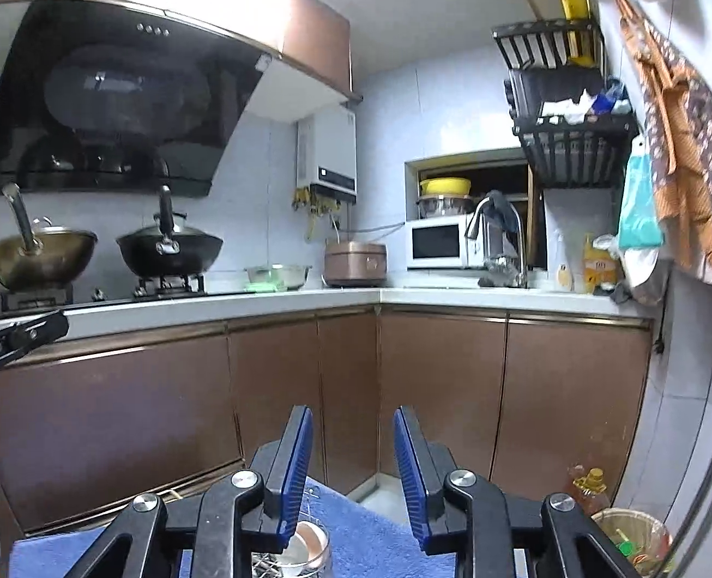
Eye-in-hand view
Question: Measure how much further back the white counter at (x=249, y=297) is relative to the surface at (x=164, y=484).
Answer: Looks like 8.2 inches.

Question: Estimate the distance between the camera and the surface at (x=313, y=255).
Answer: It's about 68.2 inches away.

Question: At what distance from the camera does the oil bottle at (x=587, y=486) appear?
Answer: Looks like 24.0 inches.

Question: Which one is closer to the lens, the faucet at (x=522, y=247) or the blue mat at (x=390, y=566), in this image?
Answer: That's the blue mat.

